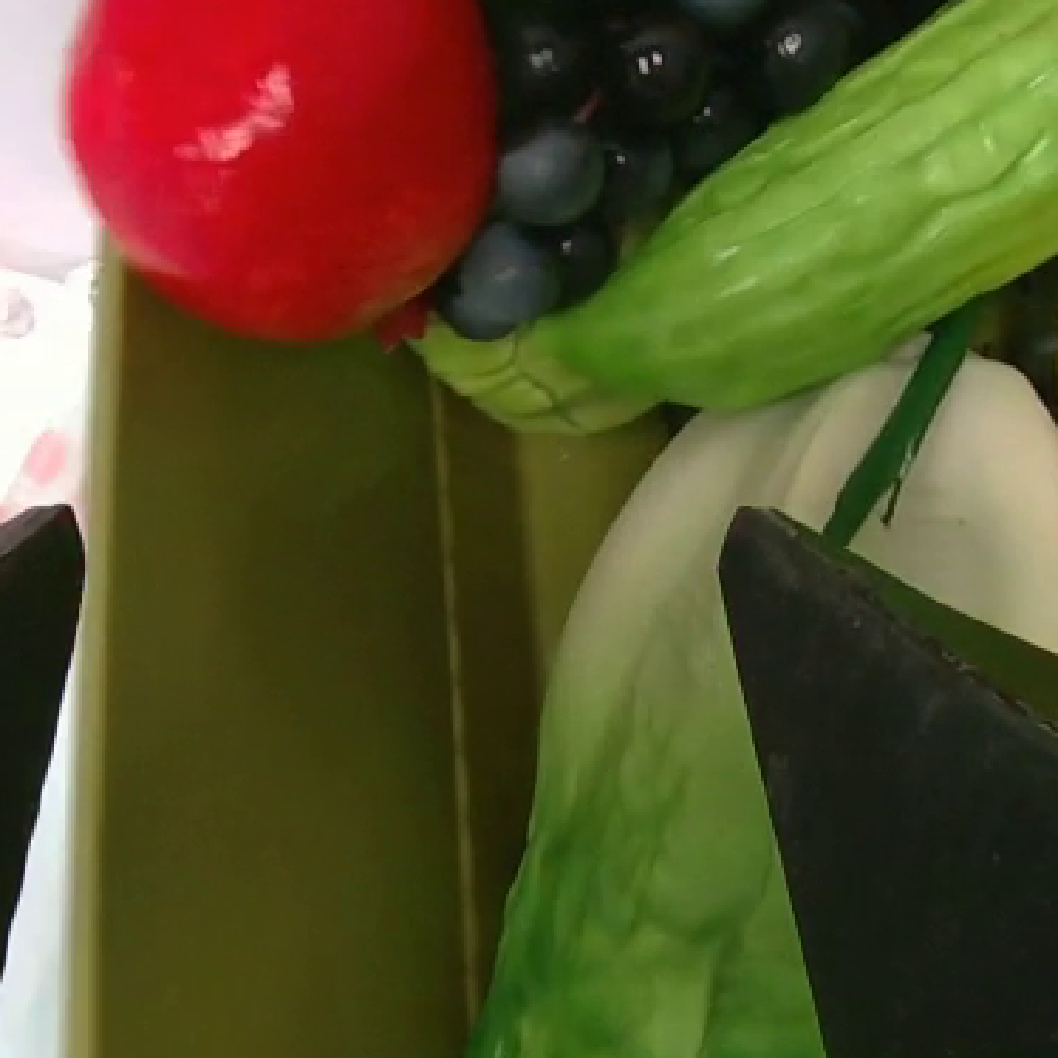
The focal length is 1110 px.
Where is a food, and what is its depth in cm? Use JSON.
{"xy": [892, 151], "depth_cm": 17.4}
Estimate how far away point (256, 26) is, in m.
0.150
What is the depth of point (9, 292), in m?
0.383
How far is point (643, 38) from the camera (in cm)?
17.8
